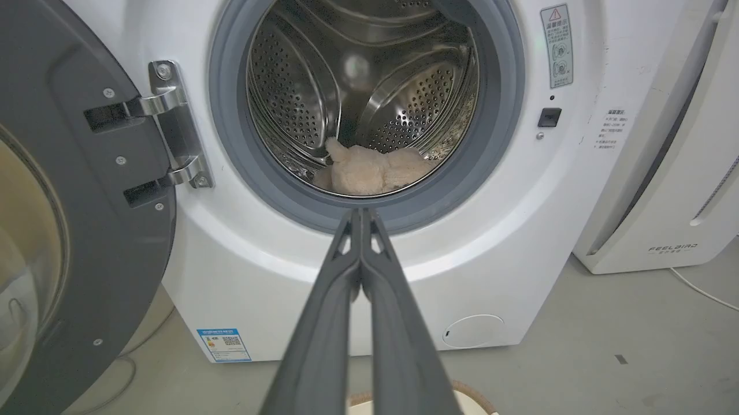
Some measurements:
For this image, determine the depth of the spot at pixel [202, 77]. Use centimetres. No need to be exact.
~28 centimetres
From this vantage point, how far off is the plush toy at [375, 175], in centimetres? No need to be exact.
~52 centimetres
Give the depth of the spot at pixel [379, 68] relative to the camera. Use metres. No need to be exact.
~0.63 metres
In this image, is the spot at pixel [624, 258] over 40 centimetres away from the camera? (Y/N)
Y
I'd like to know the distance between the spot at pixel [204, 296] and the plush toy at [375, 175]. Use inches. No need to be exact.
~13 inches
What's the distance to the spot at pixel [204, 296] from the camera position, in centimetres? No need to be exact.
~43 centimetres
